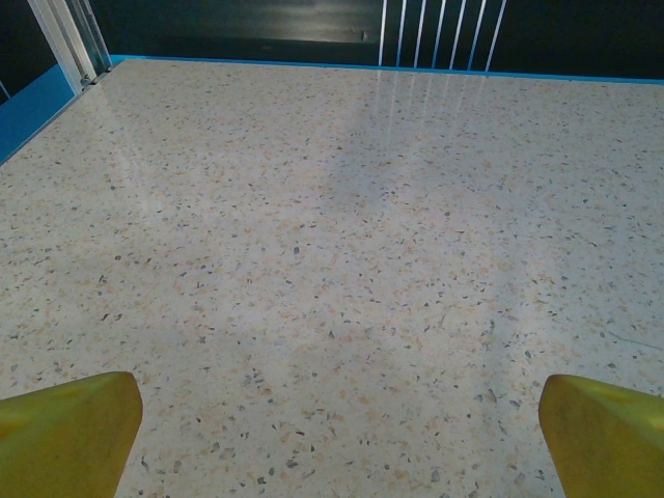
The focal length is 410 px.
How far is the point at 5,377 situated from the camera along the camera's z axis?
17.6 centimetres

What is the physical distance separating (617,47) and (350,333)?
417 millimetres

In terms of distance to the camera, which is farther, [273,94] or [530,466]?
[273,94]

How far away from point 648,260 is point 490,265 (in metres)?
0.090

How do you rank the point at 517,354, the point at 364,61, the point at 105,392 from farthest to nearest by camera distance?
the point at 364,61 → the point at 517,354 → the point at 105,392

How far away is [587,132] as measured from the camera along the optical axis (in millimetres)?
315

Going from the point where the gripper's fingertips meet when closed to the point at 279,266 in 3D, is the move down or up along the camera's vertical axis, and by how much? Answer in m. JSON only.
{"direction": "up", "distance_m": 0.025}

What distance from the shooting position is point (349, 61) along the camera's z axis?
430mm

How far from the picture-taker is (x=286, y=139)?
1.004 feet

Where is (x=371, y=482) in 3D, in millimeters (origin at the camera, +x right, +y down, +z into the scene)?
(15, 86, 147)

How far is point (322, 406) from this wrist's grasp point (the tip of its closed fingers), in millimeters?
81

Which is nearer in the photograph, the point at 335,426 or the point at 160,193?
the point at 335,426

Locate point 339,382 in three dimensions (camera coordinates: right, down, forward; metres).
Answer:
(0.003, 0.058, 0.174)

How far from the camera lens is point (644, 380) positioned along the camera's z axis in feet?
0.572

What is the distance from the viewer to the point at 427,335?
0.624 ft

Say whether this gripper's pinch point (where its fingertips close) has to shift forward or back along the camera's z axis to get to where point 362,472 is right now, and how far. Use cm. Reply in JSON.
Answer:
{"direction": "forward", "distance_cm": 5.7}

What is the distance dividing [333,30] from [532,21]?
0.635 feet

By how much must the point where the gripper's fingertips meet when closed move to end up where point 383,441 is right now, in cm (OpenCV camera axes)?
(1.9, 4.1, 6.5)

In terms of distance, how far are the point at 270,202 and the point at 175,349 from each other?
0.356ft

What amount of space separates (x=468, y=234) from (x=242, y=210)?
0.137m

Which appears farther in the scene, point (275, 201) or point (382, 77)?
point (382, 77)

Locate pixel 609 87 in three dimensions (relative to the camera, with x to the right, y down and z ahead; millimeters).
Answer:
(256, -148, 368)

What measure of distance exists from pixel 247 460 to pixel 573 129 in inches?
12.94

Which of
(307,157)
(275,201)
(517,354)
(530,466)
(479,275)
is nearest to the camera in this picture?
(530,466)

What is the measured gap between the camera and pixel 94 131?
1.038 feet

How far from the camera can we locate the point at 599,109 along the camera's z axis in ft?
1.115

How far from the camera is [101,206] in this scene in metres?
0.254
